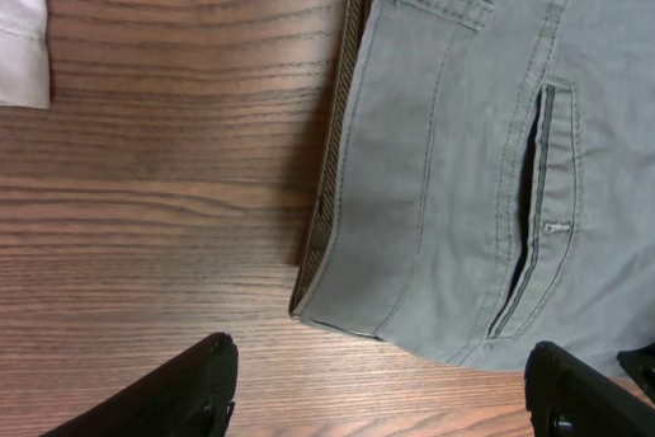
Question for the scene: gripper goes 20 centimeters ahead in its facing direction — is the pale beige garment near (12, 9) still beyond it? -> No.
Which way should the end effector shift to line up with the pale beige garment, left or right? -> left
